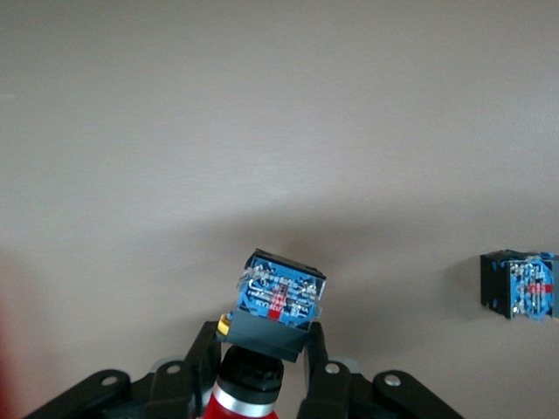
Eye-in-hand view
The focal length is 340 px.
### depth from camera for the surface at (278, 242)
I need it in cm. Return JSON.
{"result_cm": 21.0}

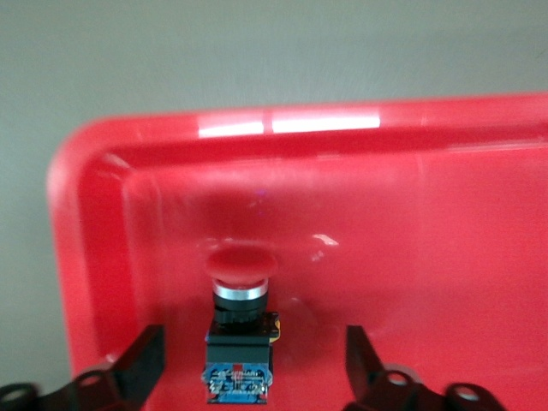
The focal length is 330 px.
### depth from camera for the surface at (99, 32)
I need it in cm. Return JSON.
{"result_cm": 17.4}

